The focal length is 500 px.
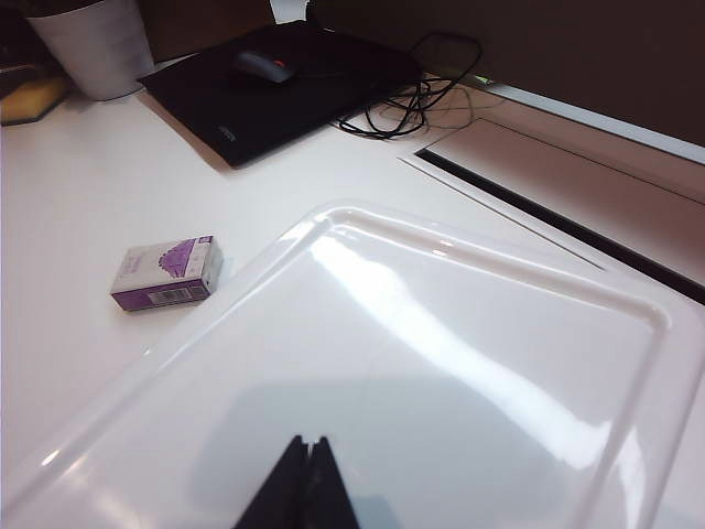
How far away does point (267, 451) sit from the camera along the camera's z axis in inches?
11.71

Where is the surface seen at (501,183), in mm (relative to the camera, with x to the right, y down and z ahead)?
(130, -72, 456)

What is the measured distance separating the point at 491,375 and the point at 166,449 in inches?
8.08

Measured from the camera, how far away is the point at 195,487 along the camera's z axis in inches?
11.34

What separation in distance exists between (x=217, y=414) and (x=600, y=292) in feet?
0.879

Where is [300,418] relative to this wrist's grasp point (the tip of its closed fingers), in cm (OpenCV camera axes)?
(-2.7, 5.9, 21.4)

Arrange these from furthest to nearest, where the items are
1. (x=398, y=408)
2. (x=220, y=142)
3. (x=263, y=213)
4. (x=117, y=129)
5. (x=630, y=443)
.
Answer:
(x=117, y=129), (x=220, y=142), (x=263, y=213), (x=398, y=408), (x=630, y=443)

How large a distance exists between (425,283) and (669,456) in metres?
0.182

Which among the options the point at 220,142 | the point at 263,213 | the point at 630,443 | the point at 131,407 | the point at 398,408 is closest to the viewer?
the point at 630,443

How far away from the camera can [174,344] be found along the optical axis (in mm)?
374

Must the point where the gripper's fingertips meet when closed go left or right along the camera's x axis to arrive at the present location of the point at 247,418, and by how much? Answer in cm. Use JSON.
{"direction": "left", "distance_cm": 6.1}

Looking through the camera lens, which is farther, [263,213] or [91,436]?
[263,213]

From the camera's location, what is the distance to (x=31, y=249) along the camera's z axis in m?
0.502

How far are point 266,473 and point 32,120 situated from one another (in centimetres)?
73.5

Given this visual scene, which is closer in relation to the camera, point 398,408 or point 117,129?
point 398,408

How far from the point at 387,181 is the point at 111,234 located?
0.277m

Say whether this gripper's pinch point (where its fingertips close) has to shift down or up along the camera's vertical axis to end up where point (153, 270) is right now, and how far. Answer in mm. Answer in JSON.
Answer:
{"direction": "up", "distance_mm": 31}

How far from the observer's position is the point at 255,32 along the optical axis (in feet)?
2.663

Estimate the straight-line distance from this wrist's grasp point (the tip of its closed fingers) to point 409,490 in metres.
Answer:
0.194

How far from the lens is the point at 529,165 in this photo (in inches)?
18.41

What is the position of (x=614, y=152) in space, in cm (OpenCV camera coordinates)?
(23.4, -10.1, 46.1)

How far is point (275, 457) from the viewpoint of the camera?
29.3 centimetres

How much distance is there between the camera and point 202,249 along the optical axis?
16.04 inches

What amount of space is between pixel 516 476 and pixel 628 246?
0.202m

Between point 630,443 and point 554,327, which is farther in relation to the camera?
point 554,327

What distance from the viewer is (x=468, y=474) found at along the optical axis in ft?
0.880

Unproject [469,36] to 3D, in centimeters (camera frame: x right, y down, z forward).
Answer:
(11.9, -24.1, 53.7)
